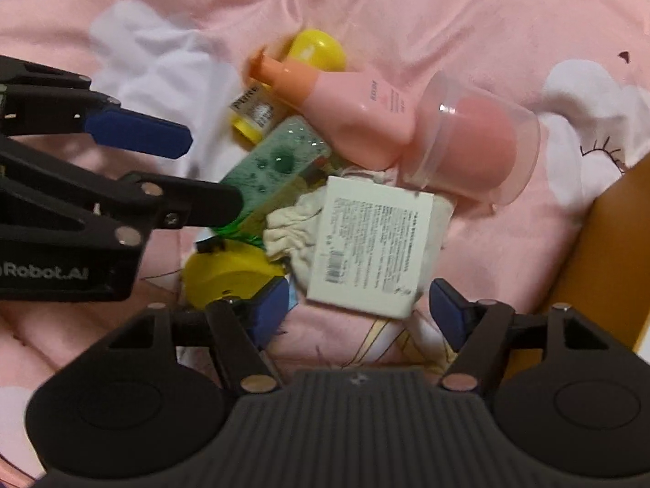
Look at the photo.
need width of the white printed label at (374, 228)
2.2 in

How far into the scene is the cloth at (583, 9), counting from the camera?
7.7 in

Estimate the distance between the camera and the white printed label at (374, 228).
7.0 in

